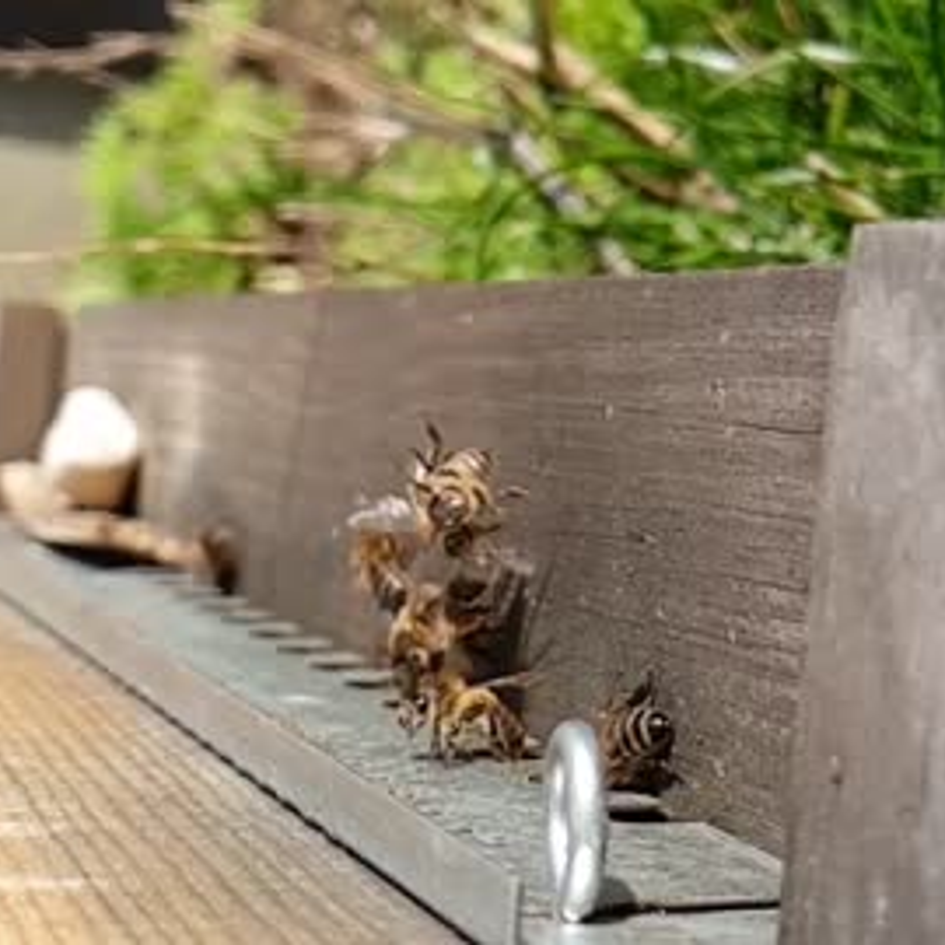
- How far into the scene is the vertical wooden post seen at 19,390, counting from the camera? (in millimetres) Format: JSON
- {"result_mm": 874}
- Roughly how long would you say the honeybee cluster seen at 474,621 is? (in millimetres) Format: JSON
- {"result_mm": 46}
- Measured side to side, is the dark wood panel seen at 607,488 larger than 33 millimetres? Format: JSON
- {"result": true}
